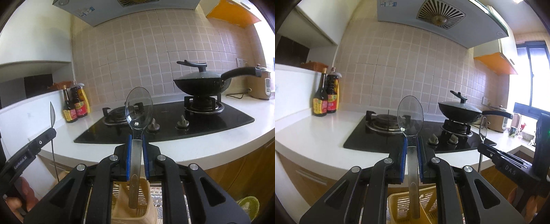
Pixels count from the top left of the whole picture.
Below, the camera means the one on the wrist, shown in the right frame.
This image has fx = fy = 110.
The black gas hob located at (x=381, y=137) is how far from the camera? Tell me briefly. Approximately 37.9 centimetres.
How far does pixel (x=460, y=35) lie from the point of view of this shot? Tell me briefly. 65.4 centimetres, roughly.
I'm trying to tell which is farther from the camera, the lidded black wok located at (x=460, y=110) or pixel (x=381, y=147). Tell me briefly. Probably the lidded black wok located at (x=460, y=110).
camera distance: pixel (x=401, y=83) less than pixel (x=394, y=164)? True or false? False
